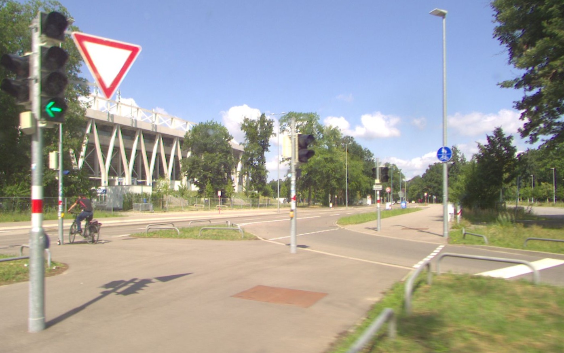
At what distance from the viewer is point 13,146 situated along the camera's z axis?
128 ft

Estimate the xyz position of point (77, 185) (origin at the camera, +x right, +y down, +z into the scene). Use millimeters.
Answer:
(-23216, 945, 42930)

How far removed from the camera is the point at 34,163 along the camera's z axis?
3883 centimetres

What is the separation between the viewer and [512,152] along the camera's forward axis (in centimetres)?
3079

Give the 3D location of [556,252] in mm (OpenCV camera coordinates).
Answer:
(7112, 1932, 11023)

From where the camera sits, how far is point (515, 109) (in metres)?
23.2

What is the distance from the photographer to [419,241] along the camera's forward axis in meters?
15.2

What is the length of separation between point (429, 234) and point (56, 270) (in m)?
14.7

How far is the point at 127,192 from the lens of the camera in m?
60.8

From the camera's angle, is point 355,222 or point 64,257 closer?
point 64,257

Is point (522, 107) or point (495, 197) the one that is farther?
point (495, 197)

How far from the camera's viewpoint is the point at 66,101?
4.33 meters

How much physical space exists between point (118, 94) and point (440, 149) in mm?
14291

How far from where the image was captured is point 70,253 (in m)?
10.5

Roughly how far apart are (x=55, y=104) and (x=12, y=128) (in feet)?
139

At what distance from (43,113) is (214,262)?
5519mm

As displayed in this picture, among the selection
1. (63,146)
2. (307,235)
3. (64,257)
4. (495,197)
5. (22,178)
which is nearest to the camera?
(64,257)

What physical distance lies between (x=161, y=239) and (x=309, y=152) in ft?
25.1

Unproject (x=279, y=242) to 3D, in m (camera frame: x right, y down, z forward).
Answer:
(-0.12, 2.25, 13.96)

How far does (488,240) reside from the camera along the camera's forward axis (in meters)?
14.1

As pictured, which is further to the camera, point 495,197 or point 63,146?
point 495,197

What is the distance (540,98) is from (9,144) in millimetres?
44003

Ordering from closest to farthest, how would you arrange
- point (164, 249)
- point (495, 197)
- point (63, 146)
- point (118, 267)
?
point (118, 267), point (164, 249), point (63, 146), point (495, 197)
